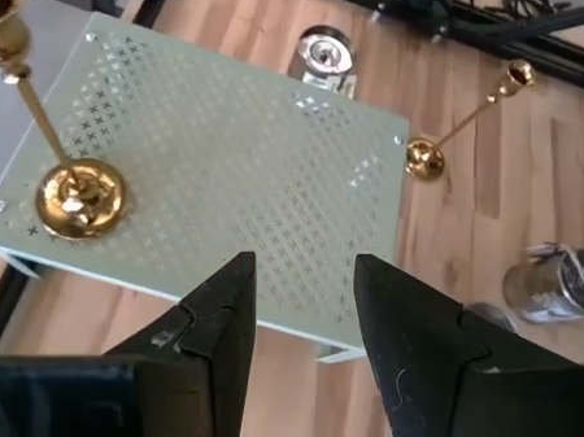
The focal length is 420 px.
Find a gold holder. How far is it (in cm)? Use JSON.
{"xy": [425, 156], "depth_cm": 58.1}
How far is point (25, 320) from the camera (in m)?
0.414
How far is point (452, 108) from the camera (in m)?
0.644
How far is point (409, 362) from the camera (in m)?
0.076
